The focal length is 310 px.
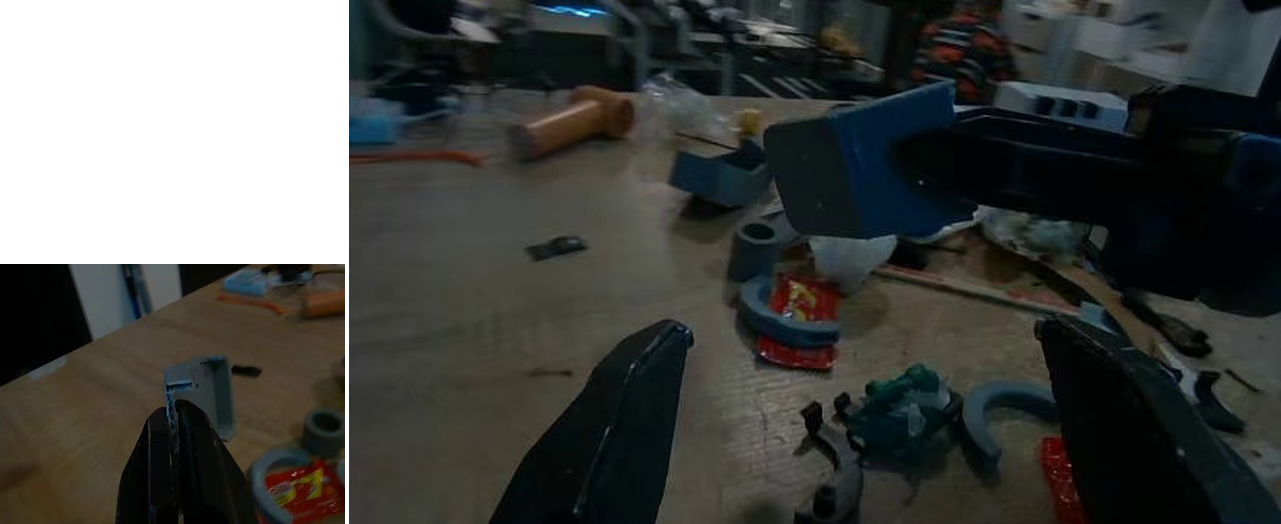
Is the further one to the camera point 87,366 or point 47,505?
point 87,366

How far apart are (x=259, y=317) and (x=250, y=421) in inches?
8.69

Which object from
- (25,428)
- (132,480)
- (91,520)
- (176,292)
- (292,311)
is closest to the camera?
(132,480)

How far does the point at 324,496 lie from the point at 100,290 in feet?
2.306

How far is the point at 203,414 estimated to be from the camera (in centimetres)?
9.7

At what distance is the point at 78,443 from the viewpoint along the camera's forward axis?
293 millimetres

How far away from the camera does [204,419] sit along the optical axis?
0.307 ft

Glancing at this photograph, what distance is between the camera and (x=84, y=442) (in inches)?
11.53

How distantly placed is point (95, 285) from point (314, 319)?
1.767 feet

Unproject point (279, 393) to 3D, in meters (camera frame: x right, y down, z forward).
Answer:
(0.103, -0.001, 0.308)

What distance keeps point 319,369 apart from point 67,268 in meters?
0.597

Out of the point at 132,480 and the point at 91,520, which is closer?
the point at 132,480

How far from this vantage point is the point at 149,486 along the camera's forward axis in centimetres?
7.0

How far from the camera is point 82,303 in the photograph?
2.446 ft

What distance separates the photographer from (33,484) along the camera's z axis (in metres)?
0.261

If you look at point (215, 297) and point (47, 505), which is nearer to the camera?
point (47, 505)

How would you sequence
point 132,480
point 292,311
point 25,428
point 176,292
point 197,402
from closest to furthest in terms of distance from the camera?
point 132,480 < point 197,402 < point 25,428 < point 292,311 < point 176,292

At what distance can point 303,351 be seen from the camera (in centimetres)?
36.1

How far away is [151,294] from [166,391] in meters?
0.797

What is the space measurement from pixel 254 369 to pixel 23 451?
254 millimetres

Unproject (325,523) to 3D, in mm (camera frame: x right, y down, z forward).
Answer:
(94, 79, 203)

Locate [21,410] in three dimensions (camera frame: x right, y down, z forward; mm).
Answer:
(-178, 19, 352)

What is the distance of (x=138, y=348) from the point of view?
1.401 feet
